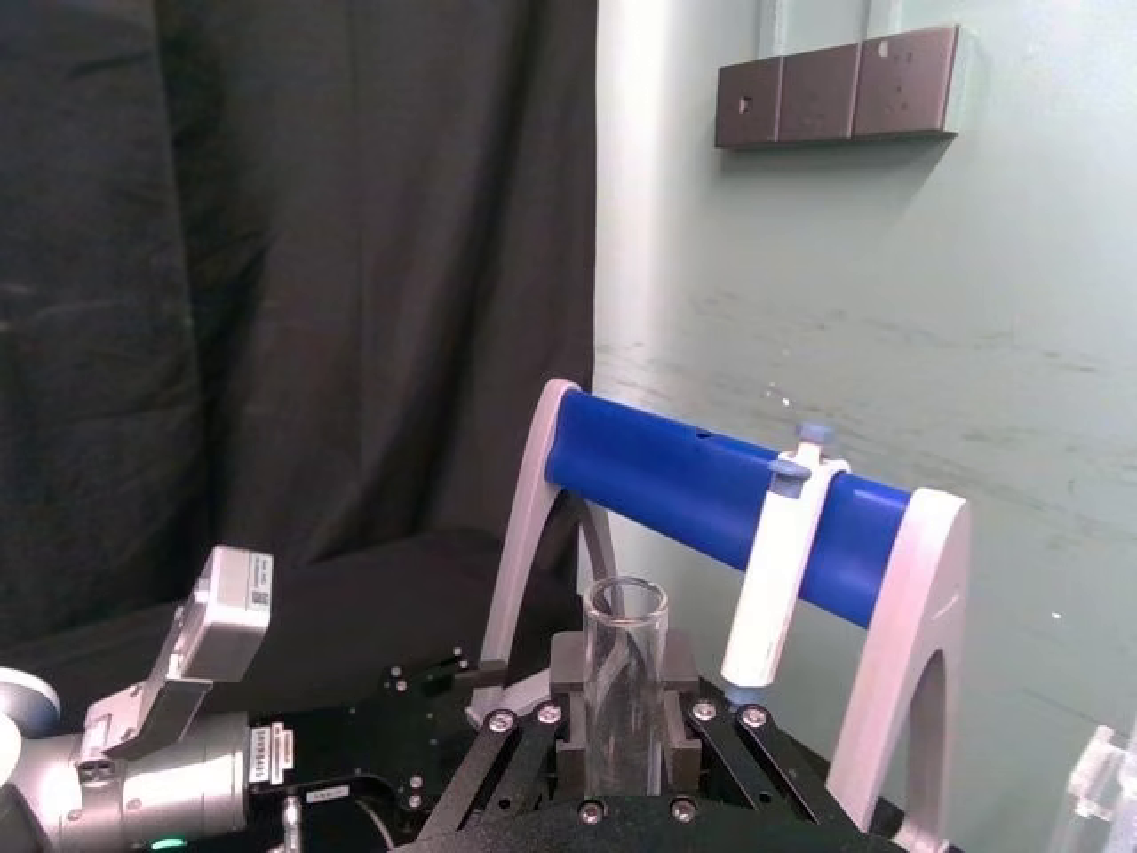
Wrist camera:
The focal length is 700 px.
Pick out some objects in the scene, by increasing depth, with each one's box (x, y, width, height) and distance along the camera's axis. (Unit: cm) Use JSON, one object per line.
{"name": "blue and white rack", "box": [469, 380, 501, 473], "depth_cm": 32.5}
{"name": "black curtain", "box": [0, 0, 597, 647], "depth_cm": 76.0}

